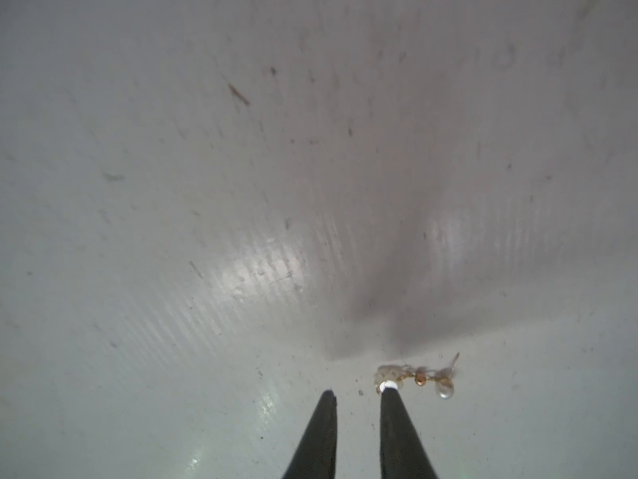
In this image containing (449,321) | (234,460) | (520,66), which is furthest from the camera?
(234,460)

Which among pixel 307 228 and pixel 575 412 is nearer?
pixel 307 228

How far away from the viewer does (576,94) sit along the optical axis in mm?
60

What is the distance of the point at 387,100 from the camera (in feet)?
0.21

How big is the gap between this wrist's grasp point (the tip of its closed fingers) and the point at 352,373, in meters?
0.01

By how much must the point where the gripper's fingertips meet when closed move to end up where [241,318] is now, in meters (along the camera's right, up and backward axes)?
(-0.037, 0.027, -0.003)

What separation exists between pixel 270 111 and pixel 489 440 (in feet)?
0.53

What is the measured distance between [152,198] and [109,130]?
0.02 metres

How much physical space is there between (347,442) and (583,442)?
11.4 cm

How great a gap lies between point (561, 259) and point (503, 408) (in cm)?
7.2

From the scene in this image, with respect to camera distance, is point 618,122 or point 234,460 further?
point 234,460

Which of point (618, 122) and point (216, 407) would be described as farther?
point (216, 407)

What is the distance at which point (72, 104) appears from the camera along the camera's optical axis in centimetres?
6.7

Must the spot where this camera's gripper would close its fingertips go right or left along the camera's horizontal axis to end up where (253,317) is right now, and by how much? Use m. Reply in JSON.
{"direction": "left", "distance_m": 0.033}

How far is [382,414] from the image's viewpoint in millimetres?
78

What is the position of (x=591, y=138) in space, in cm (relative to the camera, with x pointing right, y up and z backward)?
(6.8, 2.3, -6.4)

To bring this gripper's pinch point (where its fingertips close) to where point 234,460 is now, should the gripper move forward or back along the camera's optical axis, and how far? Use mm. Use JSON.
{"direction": "forward", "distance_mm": 48}

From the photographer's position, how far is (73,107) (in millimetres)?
68

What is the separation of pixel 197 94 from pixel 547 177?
91 millimetres

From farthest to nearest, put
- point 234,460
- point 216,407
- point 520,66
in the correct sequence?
1. point 234,460
2. point 216,407
3. point 520,66

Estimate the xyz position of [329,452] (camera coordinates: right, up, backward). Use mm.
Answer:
(3, -48, -64)

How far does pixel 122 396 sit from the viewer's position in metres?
0.12

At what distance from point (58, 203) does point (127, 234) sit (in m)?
0.02

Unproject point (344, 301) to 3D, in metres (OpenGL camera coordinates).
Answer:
(0.009, -0.020, -0.089)

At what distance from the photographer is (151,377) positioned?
0.372 ft

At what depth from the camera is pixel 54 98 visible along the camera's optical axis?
0.07 meters

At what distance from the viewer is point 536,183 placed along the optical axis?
0.227 feet
